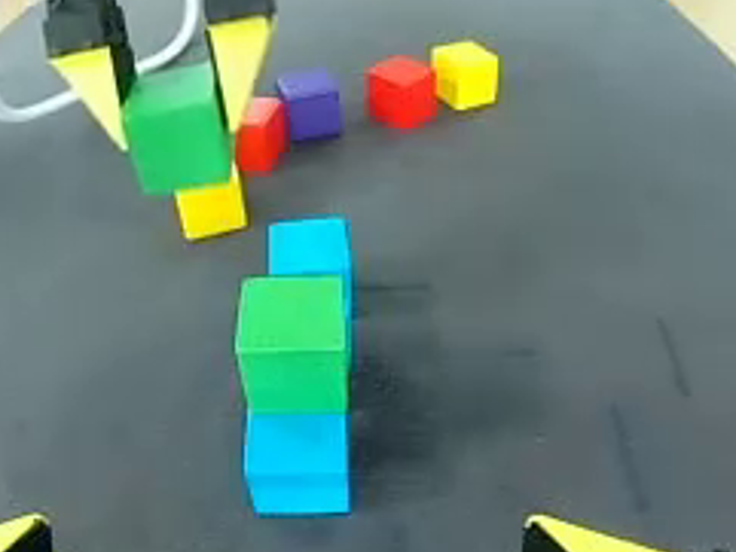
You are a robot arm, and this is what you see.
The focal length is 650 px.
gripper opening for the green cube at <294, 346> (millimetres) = 30
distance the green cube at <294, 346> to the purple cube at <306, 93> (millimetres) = 207
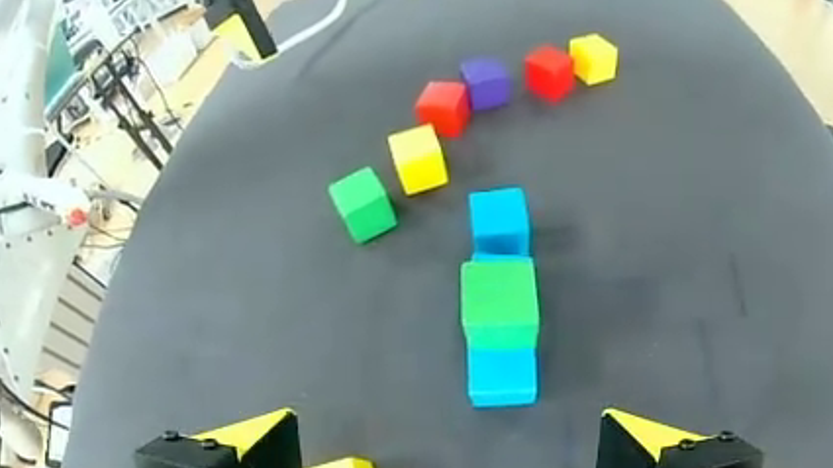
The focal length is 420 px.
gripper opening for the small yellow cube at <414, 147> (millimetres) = 29
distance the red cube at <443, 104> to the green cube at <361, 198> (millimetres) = 95
